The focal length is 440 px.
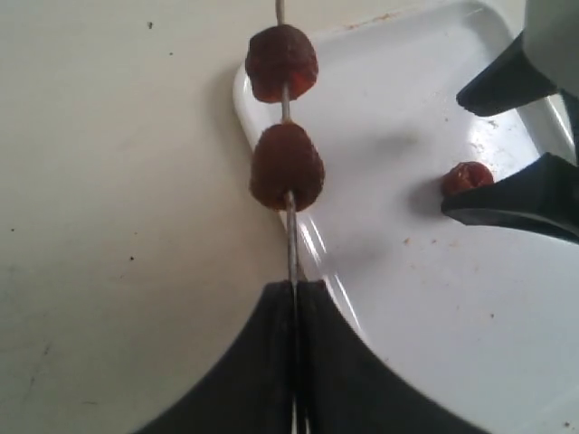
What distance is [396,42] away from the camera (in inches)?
11.20

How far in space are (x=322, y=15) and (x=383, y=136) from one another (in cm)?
8.5

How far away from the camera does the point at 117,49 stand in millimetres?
243

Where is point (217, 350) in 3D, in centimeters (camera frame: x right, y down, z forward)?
(-3.4, 7.5, 21.8)

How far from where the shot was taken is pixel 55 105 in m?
0.228

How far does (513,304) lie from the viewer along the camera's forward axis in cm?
26.0

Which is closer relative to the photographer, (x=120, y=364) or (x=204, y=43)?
(x=120, y=364)

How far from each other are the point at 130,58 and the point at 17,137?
7.0 cm

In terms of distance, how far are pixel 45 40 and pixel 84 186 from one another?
0.269 feet

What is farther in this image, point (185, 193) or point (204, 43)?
point (204, 43)

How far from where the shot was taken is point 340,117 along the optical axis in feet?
0.861

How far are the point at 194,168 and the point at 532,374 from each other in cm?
22.0

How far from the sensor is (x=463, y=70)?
0.292m

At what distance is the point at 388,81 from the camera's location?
27.6cm

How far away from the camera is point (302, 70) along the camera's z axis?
0.133m

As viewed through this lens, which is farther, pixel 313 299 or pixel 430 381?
pixel 430 381

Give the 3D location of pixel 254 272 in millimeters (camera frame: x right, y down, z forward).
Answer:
(-17, 39, 230)

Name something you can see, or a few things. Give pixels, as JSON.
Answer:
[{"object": "skewer", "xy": [289, 226]}]
